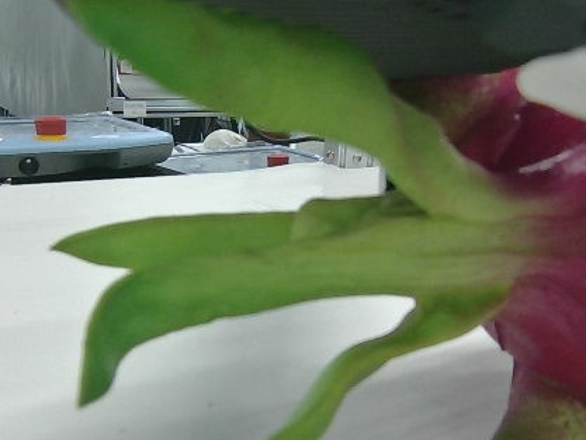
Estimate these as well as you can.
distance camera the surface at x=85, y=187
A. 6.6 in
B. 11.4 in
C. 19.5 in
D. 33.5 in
C.
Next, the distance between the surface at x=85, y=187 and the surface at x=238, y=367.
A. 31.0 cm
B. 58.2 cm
A.
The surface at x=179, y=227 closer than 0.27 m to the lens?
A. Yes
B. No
A.
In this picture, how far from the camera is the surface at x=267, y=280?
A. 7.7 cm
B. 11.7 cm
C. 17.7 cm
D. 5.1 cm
B.
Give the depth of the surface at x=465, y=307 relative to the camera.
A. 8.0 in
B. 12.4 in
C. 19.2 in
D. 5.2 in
D.
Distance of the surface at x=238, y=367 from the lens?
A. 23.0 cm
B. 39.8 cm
A.
